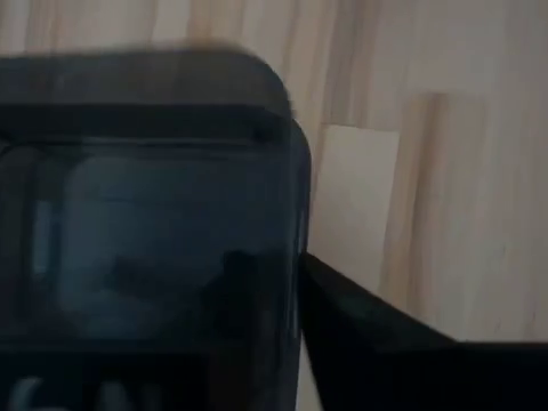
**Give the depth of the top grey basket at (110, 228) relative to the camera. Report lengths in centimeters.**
I'd estimate 19.9 centimeters.

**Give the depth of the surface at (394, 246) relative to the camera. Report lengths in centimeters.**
I'd estimate 20.7 centimeters.

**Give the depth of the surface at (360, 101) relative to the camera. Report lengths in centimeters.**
I'd estimate 21.3 centimeters.

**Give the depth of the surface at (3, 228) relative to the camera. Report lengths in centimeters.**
I'd estimate 18.8 centimeters.

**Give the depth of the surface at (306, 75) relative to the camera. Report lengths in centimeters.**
I'd estimate 21.6 centimeters.

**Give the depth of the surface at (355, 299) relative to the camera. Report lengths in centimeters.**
I'd estimate 7.6 centimeters.

